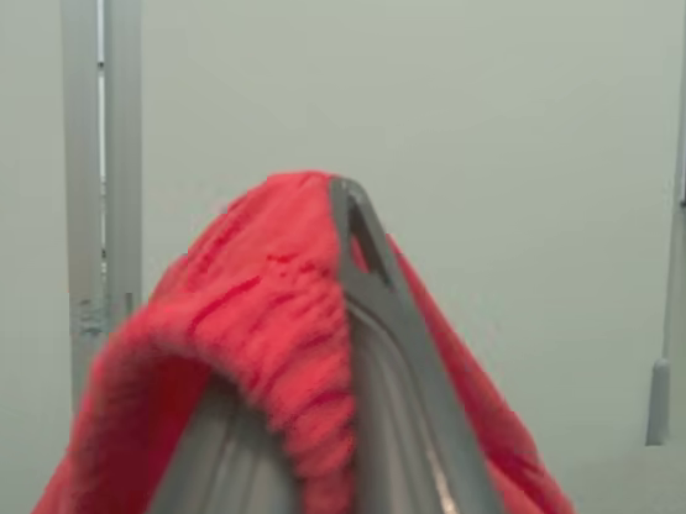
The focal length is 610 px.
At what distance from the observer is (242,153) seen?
66.5 centimetres

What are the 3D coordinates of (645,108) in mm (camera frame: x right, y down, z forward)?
(520, -256, 1030)

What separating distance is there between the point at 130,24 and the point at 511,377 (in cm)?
74.9

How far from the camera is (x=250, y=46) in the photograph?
2.097 ft

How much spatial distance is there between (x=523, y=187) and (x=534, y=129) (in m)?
0.089

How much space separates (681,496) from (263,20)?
60.9cm

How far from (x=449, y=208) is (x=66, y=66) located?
1.721 feet

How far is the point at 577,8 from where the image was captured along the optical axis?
0.895m

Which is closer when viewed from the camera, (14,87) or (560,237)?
(14,87)

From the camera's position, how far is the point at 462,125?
2.710ft

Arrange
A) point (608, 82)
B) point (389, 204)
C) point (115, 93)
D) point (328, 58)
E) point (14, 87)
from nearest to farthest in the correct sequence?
point (14, 87) → point (115, 93) → point (328, 58) → point (389, 204) → point (608, 82)

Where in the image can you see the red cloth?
(256,332)

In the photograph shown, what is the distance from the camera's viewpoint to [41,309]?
58.9 cm

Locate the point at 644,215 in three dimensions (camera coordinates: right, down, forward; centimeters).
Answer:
(53.0, -7.5, 108.6)

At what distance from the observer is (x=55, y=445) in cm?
62.8

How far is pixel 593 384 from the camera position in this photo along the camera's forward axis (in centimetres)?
109.6

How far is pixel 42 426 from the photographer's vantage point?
61.8cm
